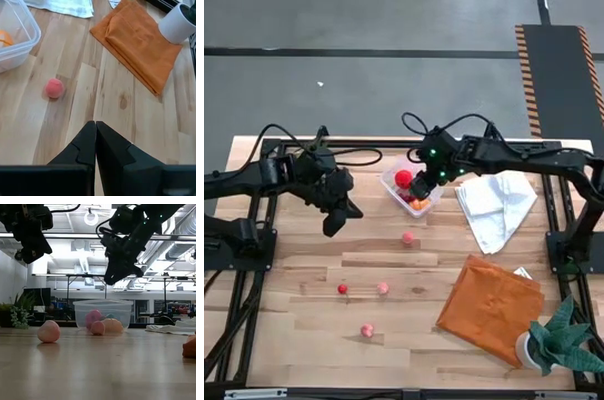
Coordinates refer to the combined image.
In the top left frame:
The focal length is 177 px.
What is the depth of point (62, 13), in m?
0.40
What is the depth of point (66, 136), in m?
0.29
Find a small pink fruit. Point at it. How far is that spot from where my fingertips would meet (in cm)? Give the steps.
Where the fingertips would meet: at (98, 130), depth ≈ 11.0 cm
Small pink fruit: at (54, 87), depth ≈ 29.5 cm
Ahead = object depth − fingertip depth = 29.5 − 11.0 = 18.5 cm
Right of the fingertips ≈ -5.7 cm
Down from the fingertips ≈ -3.9 cm
Straight-line distance = √(ahead² + right² + down²) = √(18.5² + (-5.7)² + (-3.9)²) = 19.7 cm
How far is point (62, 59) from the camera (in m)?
0.35
